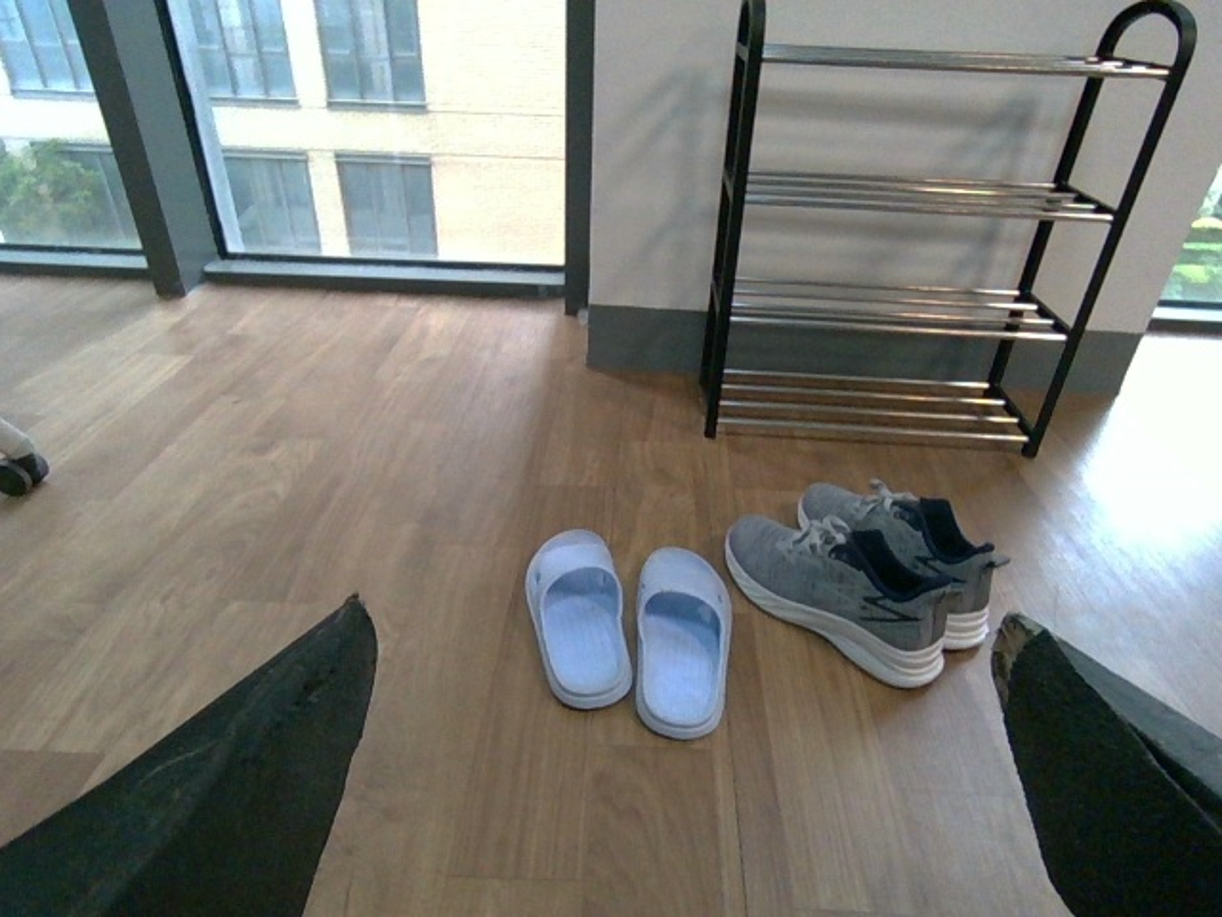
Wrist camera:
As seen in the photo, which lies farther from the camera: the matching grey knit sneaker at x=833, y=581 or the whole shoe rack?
The whole shoe rack
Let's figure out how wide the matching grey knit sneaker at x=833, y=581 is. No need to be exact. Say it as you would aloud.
Twelve centimetres
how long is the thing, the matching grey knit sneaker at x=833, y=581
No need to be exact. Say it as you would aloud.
Twenty-five centimetres
